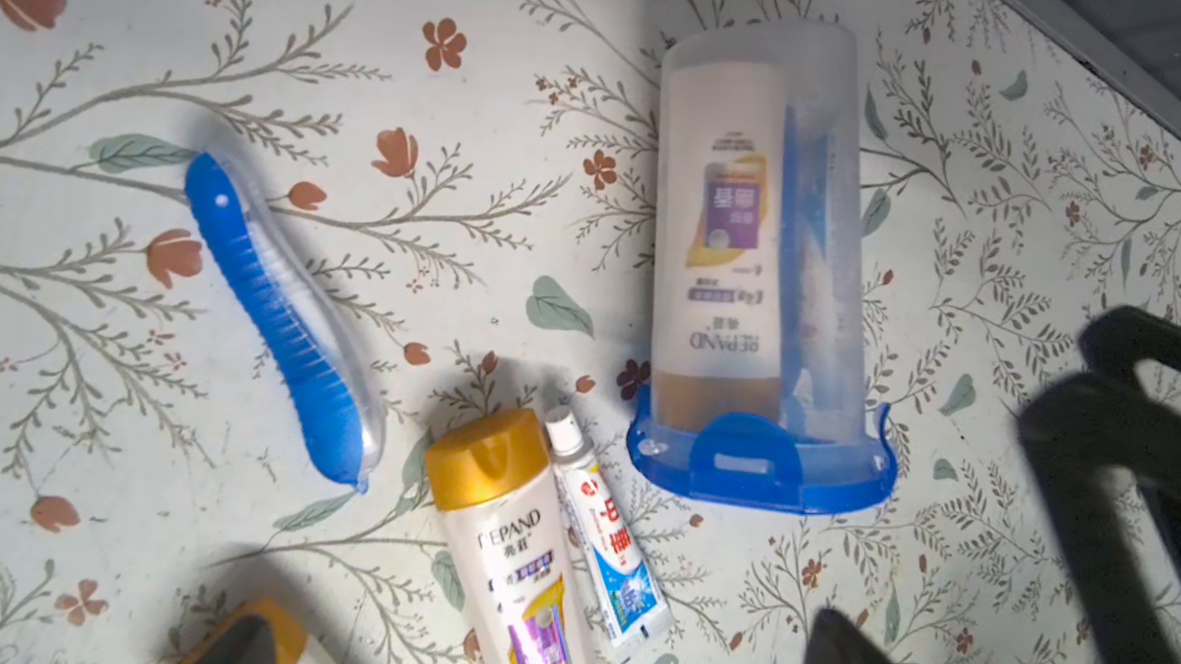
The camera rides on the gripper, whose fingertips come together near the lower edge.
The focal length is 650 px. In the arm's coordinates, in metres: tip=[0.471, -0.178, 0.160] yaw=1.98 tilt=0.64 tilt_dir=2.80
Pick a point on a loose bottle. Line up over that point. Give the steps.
Loose bottle: at (514, 580)
Spot straight below the gripper: (352, 441)
Gap right in the image ≈ 0.052 m
Gap up in the image ≈ -0.049 m
Image right, in the arm's axes = (cos(yaw), sin(yaw)) = (cos(1.98), sin(1.98)) = (-0.398, 0.917)
Image up, in the arm's axes = (-sin(yaw), cos(yaw)) = (-0.917, -0.398)
Move = gap right × image right + gap up × image up = 0.052 × (-0.398, 0.917) + (-0.049) × (-0.917, -0.398) = (0.024, 0.067) m
Goal = tip + move = (0.471, -0.178) + (0.024, 0.067) = (0.495, -0.111) m
Length of the move = √(0.024² + 0.067²) = 0.071 m
Lined up before moving (within 0.02 m)? 0.071 ≥ 0.02, so no
